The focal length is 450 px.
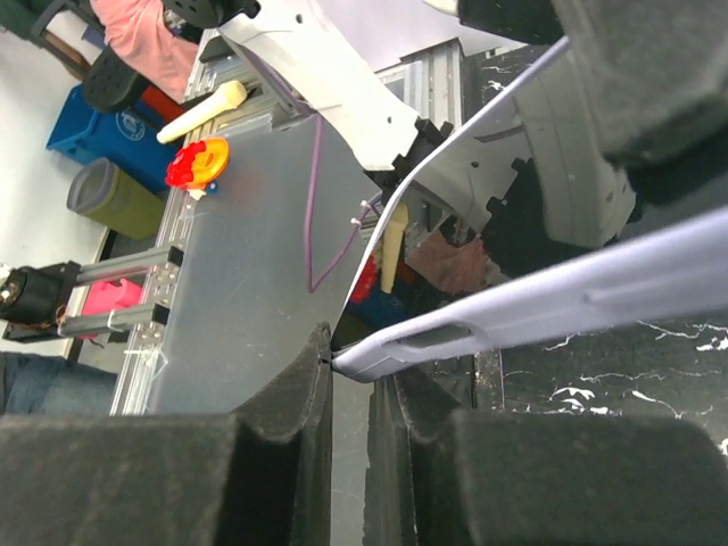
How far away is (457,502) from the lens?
0.041 meters

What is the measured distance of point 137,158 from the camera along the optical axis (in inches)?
83.22

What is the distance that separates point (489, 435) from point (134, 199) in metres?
2.361

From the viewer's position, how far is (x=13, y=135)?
1942 millimetres

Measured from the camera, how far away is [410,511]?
0.060m

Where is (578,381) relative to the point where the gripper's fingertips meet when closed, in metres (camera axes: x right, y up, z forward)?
(0.209, -0.081, 0.281)

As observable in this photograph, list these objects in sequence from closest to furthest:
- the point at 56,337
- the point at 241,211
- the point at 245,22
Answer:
the point at 245,22 → the point at 241,211 → the point at 56,337

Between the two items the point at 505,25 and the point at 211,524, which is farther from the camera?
the point at 505,25

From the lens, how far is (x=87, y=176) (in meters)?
2.100

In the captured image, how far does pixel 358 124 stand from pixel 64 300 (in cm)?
75.5

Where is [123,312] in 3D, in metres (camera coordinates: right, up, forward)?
(-0.415, -0.060, 0.762)

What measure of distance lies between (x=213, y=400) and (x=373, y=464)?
267 mm

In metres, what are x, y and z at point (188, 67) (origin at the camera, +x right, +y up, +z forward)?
(-0.483, 0.575, 1.211)

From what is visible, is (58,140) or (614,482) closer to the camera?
(614,482)

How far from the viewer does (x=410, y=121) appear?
1.449 ft

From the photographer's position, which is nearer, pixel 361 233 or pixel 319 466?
pixel 319 466

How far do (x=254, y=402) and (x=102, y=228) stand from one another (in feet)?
8.389

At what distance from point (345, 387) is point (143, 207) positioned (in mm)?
1958

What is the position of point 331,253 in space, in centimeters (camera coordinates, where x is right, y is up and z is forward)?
(-4.7, 3.5, 63.6)

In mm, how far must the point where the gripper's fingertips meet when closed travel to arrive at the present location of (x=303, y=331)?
465

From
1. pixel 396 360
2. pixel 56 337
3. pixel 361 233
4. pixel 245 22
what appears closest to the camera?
pixel 396 360

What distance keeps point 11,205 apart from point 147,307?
1681 millimetres

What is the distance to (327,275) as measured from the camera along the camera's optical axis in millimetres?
624

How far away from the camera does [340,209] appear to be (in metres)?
0.662

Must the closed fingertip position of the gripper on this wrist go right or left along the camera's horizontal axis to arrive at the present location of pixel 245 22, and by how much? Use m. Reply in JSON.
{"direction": "left", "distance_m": 0.089}

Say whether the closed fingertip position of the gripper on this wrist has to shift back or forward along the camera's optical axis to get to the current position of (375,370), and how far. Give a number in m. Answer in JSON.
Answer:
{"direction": "back", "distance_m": 0.046}

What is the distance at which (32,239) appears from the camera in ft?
6.411
